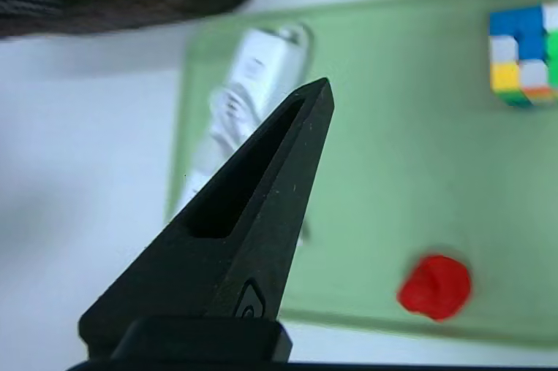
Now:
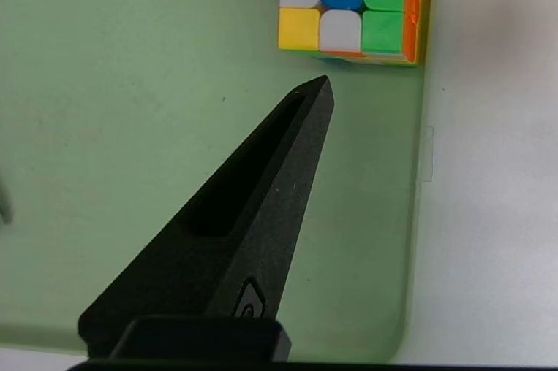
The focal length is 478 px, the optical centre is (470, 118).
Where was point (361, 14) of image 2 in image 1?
[546, 62]
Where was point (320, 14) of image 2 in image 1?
[519, 66]
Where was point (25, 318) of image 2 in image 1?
[320, 303]
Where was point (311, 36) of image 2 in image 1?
[514, 80]
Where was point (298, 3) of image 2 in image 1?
[504, 60]
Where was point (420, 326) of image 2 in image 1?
out of view
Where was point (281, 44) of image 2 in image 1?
[494, 88]
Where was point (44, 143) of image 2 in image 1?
[330, 181]
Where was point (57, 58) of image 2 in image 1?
[338, 124]
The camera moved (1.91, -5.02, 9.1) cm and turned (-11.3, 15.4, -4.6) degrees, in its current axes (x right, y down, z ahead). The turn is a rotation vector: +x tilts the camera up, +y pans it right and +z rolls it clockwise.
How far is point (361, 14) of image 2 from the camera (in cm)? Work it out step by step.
In image 1: (546, 62)
Lens distortion: small
Without the rotation = (546, 62) rotated by (11.3, -15.4, 4.6) degrees = (425, -35)
Disparity in x = 425 - 361 = 64 px
Pixels from centre = 425 - 470 = -45 px
Depth = (focal length * move right - pixels from centre * move ahead) / disparity = (478 * 1.91 - (-45) * 9.1) / 64 = (912.98 - (-409.5)) / 64 = 1322.48 / 64 = 20.7 cm
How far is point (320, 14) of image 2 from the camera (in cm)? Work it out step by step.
In image 1: (519, 66)
Lens distortion: small
Without the rotation = (519, 66) rotated by (11.3, -15.4, 4.6) degrees = (397, -35)
Disparity in x = 397 - 320 = 77 px
Pixels from centre = 397 - 470 = -73 px
Depth = (focal length * move right - pixels from centre * move ahead) / disparity = (478 * 1.91 - (-73) * 9.1) / 77 = (912.98 - (-664.3)) / 77 = 1577.28 / 77 = 20.5 cm
